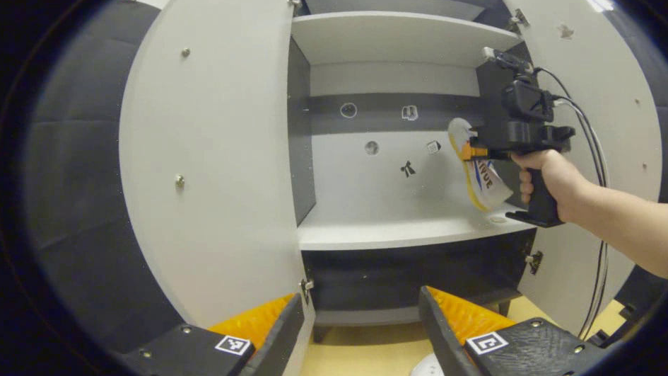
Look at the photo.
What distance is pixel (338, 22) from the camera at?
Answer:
30 cm
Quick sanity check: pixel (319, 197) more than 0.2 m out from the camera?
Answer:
yes
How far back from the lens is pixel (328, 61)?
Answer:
48 cm
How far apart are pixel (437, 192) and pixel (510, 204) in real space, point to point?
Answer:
20 cm
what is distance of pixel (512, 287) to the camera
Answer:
37 cm
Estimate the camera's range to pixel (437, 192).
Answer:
53 cm
